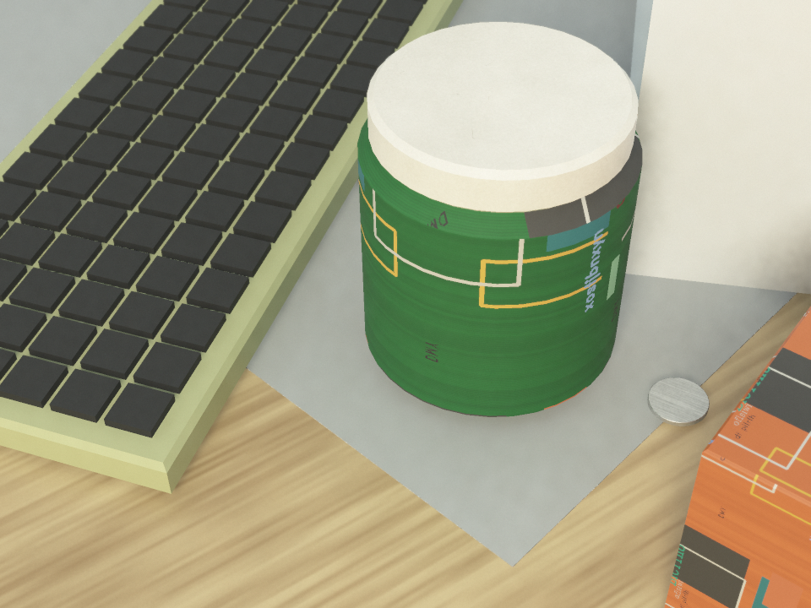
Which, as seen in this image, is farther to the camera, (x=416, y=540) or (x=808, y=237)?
(x=808, y=237)

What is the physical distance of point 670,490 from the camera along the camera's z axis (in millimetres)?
387

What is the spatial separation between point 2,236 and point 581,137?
21.8 centimetres

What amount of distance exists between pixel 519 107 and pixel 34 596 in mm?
197

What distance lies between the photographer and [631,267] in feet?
1.491

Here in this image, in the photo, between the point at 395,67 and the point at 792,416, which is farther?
the point at 395,67

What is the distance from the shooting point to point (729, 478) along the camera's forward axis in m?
0.305

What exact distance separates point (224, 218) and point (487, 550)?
0.526ft

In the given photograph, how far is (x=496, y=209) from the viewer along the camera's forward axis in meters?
0.345

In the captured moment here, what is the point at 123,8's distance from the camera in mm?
592

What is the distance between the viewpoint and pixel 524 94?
36.4 centimetres

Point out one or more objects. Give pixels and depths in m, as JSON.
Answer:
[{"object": "jar", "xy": [497, 215], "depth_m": 0.349}]

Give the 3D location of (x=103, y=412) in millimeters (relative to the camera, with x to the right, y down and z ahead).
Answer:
(-94, 34, 392)

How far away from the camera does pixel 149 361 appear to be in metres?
0.404

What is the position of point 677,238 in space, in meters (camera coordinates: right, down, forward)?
(0.095, -0.023, 0.442)

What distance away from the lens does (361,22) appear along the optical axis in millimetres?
550

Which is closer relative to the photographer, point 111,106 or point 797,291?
point 797,291

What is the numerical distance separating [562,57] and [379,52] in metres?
0.168
